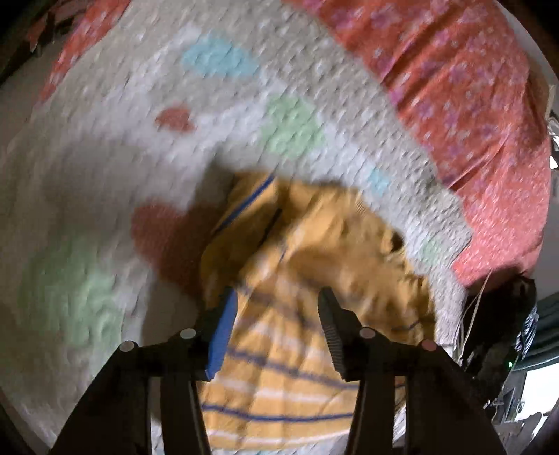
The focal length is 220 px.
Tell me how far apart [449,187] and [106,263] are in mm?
506

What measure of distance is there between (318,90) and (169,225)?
23.4 cm

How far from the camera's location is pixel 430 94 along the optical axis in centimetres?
20.8

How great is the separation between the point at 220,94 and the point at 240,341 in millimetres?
246

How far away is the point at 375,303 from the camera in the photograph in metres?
0.21

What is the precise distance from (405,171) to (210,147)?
1.025 ft

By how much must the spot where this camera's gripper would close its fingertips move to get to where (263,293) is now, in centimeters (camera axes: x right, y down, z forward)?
(-1.0, 0.6, 1.9)

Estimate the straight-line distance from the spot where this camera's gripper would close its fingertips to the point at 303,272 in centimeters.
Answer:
5.2

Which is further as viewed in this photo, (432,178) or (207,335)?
(432,178)

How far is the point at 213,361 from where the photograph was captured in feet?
0.23

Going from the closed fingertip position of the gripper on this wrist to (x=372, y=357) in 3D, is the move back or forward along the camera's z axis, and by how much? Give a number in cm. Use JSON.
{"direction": "back", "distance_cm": 6.8}

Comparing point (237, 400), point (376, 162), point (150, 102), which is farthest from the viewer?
point (376, 162)

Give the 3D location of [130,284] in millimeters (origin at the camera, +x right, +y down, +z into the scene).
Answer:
(-101, 33, 119)

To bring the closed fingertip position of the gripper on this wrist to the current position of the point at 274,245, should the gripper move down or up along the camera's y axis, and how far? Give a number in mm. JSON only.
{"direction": "up", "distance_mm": 27}

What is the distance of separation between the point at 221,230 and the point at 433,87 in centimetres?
35.3

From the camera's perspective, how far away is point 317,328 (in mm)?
159

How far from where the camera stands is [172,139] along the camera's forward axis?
6.70 inches

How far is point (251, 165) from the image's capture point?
0.22 meters

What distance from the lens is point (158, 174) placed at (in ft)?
0.51

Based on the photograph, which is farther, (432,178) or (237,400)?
(432,178)

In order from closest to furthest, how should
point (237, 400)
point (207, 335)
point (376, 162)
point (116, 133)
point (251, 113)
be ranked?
point (207, 335), point (237, 400), point (116, 133), point (251, 113), point (376, 162)

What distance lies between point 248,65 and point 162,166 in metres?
0.16

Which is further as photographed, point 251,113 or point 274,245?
point 251,113

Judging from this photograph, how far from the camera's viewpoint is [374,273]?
0.23 meters

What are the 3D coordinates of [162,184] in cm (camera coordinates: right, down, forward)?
(-9.6, -4.3, 15.7)

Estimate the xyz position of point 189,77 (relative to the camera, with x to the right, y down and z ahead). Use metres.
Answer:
(-0.100, -0.181, 0.181)

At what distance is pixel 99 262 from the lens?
0.361 ft
